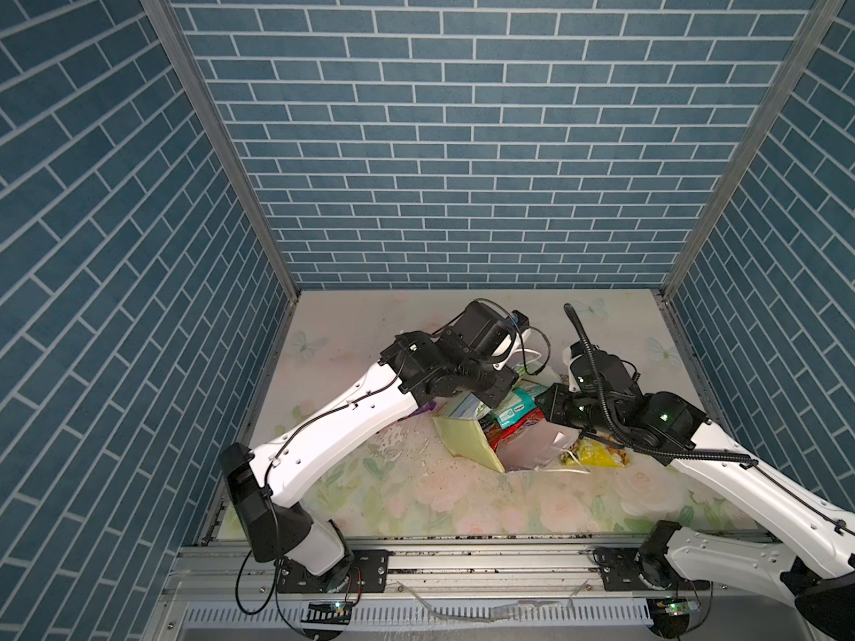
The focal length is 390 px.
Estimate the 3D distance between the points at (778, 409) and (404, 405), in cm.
83.9
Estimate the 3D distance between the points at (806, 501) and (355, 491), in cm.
76.5
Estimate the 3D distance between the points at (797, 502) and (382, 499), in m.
0.70
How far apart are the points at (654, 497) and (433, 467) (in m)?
0.48
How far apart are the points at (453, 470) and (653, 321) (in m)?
0.74
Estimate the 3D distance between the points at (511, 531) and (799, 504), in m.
0.52
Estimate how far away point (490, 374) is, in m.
0.59
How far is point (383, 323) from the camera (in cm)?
115.6
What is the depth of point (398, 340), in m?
0.50
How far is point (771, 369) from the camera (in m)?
0.86
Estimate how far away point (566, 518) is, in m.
0.82
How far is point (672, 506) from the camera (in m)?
0.84
